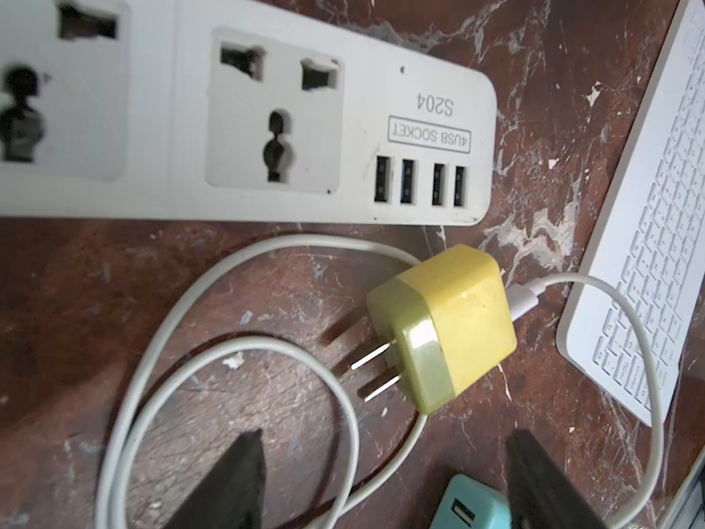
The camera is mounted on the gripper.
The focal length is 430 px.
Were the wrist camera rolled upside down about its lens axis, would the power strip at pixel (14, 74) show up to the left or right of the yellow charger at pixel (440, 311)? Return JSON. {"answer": "right"}
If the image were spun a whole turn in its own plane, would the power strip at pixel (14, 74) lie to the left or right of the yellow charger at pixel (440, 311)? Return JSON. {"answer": "left"}
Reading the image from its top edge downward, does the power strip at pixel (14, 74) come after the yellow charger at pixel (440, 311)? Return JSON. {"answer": "no"}
